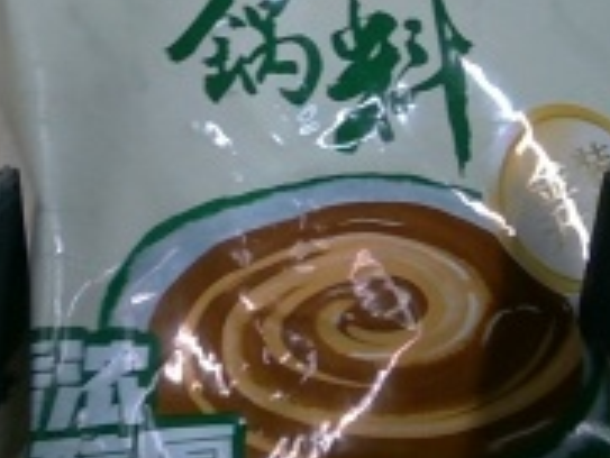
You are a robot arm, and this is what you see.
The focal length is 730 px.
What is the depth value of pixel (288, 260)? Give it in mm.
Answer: 83 mm
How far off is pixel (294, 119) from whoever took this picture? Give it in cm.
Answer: 9.2 cm
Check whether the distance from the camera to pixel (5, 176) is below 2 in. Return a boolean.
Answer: False
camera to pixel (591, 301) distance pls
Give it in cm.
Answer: 9.0 cm
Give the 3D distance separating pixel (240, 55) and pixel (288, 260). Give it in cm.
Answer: 3.0 cm
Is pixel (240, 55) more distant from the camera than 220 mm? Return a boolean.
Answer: False
